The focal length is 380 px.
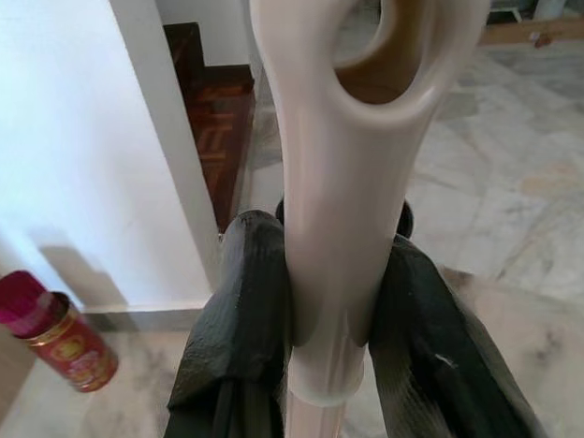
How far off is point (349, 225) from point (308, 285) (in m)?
0.018

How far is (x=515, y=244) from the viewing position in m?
1.077

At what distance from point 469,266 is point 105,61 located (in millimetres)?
965

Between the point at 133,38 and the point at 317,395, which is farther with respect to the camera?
the point at 133,38

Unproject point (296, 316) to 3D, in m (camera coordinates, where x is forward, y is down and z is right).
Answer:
(0.082, 0.021, 0.001)

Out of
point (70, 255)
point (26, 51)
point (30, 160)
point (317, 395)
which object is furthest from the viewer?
point (70, 255)

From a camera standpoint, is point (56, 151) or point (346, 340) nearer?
point (346, 340)

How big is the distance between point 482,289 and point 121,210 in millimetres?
874

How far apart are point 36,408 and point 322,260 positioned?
1.041 meters

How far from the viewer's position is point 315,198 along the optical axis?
0.202ft

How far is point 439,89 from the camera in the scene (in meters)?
0.058

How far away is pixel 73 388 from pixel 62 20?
0.768 meters

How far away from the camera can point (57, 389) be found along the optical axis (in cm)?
86.5

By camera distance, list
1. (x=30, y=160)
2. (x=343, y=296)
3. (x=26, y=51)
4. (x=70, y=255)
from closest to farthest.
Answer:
(x=343, y=296) < (x=26, y=51) < (x=30, y=160) < (x=70, y=255)

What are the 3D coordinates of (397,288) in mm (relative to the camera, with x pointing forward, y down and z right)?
(71, 13, 20)

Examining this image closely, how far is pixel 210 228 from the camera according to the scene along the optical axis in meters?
0.863

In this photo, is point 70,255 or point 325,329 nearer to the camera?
point 325,329

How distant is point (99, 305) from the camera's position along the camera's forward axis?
89.8cm

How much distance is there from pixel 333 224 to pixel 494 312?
1014 millimetres

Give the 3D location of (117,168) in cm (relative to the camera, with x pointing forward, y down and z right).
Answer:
(64.2, -8.5, -29.5)

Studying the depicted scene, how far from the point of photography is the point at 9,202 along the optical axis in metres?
0.703

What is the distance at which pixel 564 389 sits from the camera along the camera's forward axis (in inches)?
31.61

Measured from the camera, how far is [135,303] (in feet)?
2.932
